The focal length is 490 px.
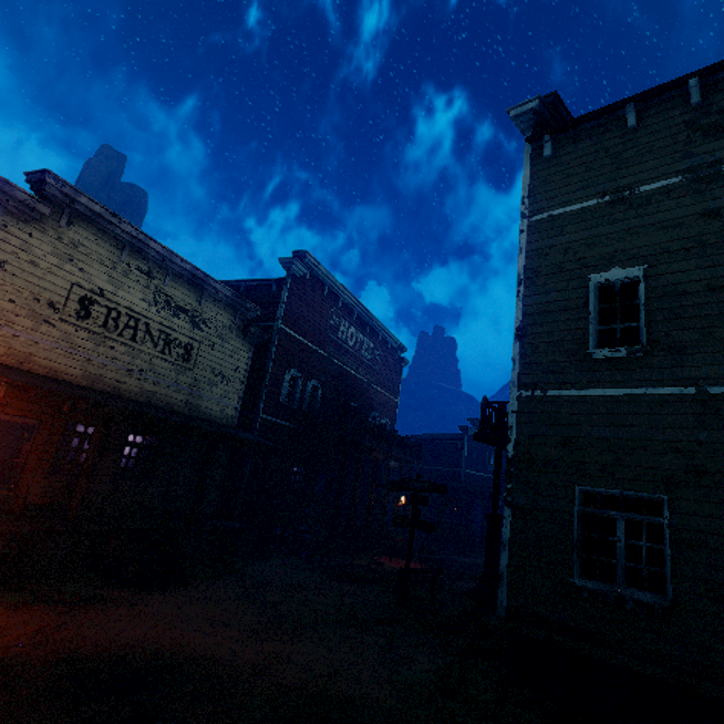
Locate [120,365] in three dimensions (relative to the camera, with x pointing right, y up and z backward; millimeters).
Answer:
(-6998, -53, -14400)

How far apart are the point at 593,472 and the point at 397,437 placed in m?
18.6

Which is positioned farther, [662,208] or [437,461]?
[437,461]

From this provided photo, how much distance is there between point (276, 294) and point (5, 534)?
1401 cm

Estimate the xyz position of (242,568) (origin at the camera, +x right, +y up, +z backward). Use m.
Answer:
(-3.42, -5.88, -14.67)

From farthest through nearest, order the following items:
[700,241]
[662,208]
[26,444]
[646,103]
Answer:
1. [26,444]
2. [646,103]
3. [662,208]
4. [700,241]

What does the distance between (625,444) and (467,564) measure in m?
19.3

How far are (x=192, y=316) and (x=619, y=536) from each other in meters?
14.0

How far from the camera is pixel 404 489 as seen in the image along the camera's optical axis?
14123 millimetres

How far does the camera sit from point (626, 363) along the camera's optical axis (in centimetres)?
856

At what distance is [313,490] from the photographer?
25069mm

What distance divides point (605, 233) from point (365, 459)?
919 inches

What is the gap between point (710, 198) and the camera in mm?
8261

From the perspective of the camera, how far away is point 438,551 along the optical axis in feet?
92.6

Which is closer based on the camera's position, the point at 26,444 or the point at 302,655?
the point at 302,655

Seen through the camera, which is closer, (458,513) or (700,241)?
(700,241)

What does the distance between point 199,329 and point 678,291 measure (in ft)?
46.8

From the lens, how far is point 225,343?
1845 cm

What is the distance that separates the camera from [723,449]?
732cm

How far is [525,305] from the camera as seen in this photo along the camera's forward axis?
1025 cm

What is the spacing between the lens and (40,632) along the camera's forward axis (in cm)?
799

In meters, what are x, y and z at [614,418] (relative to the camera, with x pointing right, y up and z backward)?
(4.37, -0.96, -8.48)

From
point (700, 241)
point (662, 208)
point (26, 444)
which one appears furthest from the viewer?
point (26, 444)
